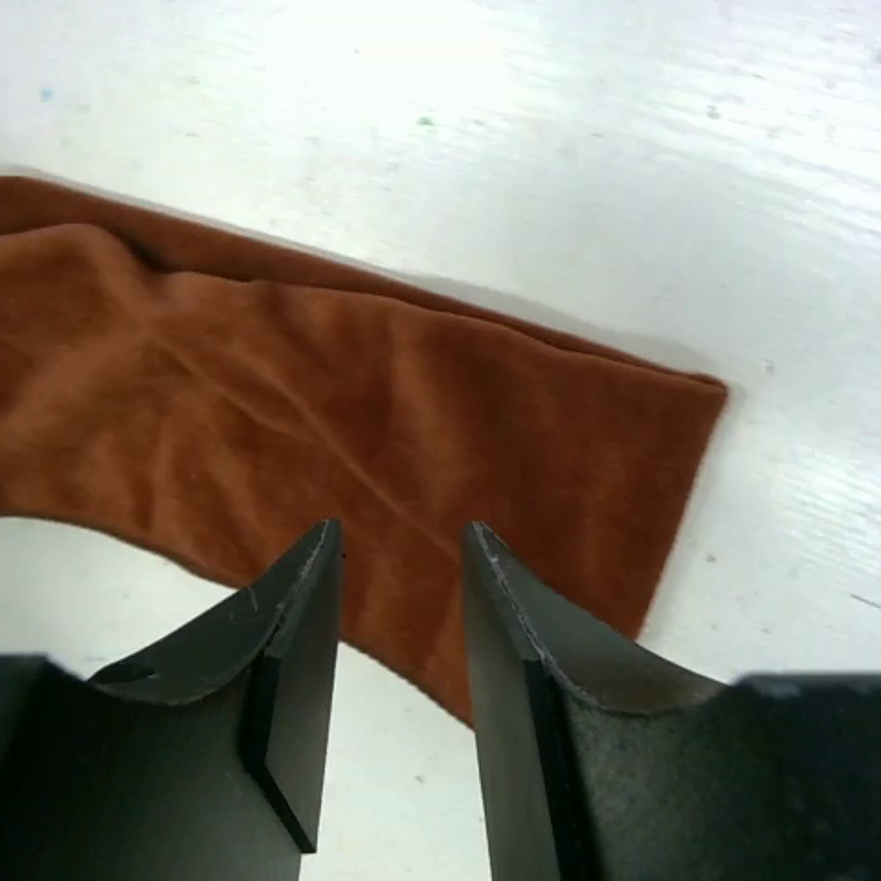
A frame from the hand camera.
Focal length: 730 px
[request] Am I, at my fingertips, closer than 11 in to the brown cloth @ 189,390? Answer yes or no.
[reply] Yes
